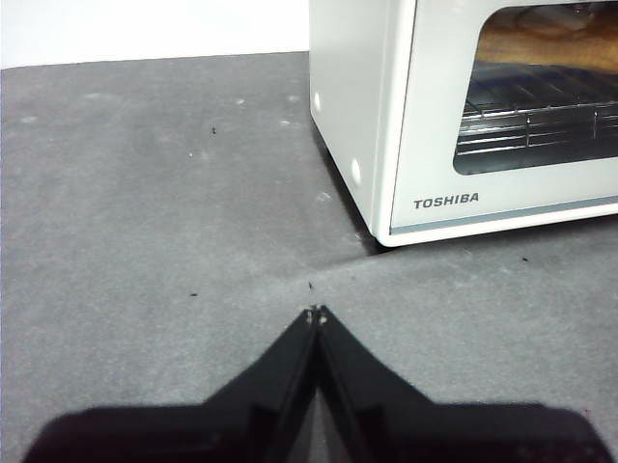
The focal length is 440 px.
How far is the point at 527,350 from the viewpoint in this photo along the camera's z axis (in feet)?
0.78

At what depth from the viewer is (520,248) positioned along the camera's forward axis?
30.5cm

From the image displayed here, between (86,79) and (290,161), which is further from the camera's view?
(86,79)

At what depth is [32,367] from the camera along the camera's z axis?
235 millimetres

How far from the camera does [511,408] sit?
0.184ft

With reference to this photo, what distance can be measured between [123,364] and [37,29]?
0.59 meters

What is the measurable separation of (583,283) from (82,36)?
2.241 feet

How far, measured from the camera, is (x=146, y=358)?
0.782 ft

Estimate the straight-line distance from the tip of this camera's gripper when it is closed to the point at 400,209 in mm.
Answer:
149

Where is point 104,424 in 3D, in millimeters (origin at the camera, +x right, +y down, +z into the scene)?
(-26, 24, 54)

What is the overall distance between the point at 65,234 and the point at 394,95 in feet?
0.85

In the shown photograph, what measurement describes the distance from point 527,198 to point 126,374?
0.25 meters

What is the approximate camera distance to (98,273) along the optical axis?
11.48 inches

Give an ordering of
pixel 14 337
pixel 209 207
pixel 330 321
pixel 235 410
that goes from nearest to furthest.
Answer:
pixel 235 410 < pixel 330 321 < pixel 14 337 < pixel 209 207

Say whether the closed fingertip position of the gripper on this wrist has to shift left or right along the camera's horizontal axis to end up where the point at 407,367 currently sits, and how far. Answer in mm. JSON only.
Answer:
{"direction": "right", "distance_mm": 47}

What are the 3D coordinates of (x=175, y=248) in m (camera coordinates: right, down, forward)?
(-0.100, 0.012, 0.311)

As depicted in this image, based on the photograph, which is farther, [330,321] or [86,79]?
[86,79]

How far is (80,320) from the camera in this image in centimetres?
26.0

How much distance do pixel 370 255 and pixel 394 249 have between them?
0.060 feet

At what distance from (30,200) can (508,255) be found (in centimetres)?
37.3

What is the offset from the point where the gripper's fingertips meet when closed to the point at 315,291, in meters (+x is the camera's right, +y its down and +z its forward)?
(-0.002, 0.008, 0.152)

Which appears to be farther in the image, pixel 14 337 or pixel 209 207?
pixel 209 207

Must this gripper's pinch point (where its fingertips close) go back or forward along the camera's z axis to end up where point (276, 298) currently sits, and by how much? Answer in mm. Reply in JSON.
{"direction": "forward", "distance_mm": 148}

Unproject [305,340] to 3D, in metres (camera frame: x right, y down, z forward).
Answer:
(-0.003, 0.026, 0.105)

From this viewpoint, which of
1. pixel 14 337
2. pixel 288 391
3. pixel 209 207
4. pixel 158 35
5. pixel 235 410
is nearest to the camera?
pixel 235 410

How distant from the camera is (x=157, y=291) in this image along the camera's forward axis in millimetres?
277

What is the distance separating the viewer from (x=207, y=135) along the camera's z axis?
1.485ft
